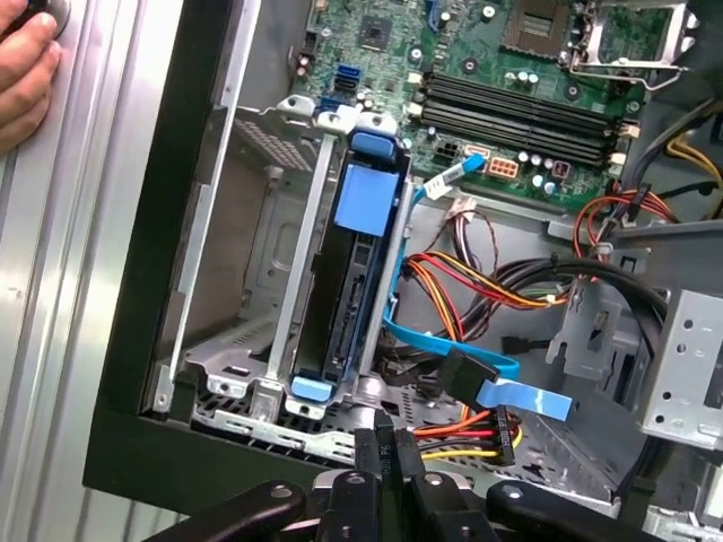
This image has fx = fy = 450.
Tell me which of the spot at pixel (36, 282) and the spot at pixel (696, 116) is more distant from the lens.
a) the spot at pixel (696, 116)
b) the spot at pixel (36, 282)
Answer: b
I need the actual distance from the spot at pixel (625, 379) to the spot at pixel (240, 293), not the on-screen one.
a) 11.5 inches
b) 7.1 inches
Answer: a
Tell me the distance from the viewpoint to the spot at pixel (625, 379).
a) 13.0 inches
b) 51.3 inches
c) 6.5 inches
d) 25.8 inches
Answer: a
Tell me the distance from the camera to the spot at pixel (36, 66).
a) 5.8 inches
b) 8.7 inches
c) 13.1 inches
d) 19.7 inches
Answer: c
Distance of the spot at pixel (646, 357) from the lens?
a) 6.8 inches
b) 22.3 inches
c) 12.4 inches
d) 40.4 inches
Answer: c
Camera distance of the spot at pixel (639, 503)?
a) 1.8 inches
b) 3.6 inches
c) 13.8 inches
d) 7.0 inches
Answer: d
